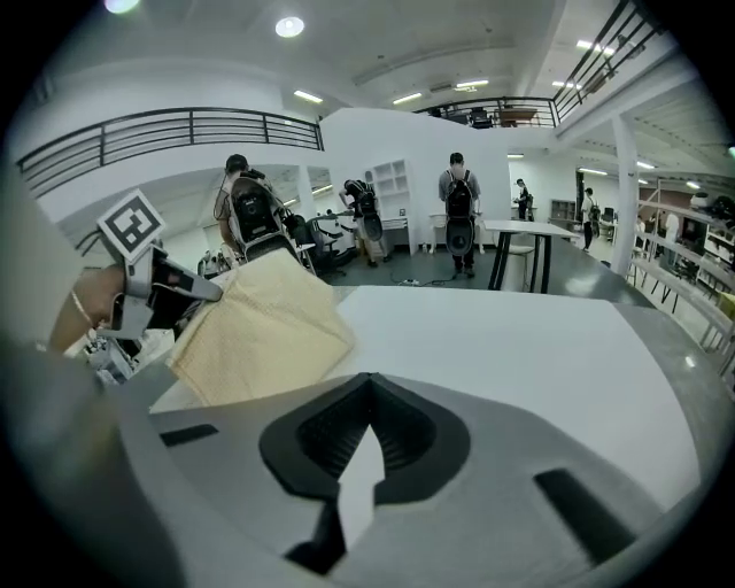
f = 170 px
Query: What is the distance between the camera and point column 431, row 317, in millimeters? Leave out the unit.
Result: 346
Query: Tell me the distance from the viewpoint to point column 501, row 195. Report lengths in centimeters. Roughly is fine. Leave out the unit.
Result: 248
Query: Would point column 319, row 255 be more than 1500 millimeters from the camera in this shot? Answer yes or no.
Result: yes
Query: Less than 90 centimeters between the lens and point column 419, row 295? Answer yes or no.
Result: yes
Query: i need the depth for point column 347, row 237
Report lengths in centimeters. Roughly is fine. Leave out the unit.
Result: 384
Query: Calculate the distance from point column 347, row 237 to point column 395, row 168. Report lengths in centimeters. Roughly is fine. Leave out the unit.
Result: 180
